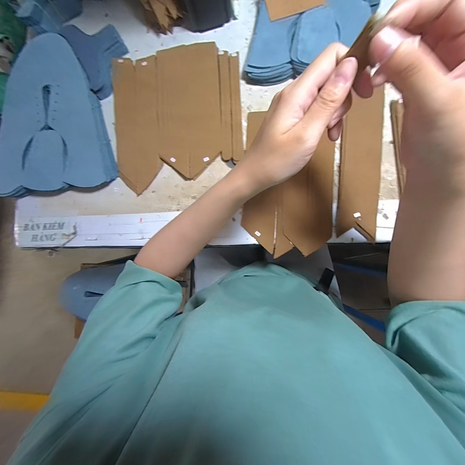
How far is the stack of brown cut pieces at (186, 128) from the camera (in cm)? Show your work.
Edges: (188, 44), (188, 180)
Physical size: about 23.8 cm
Size in pixels = 180 - 44 = 136 px
Focal length: about 210 px
Distance = focal length * physical size / size in pixels = 210 * 23.8 / 136 = 36.8 cm
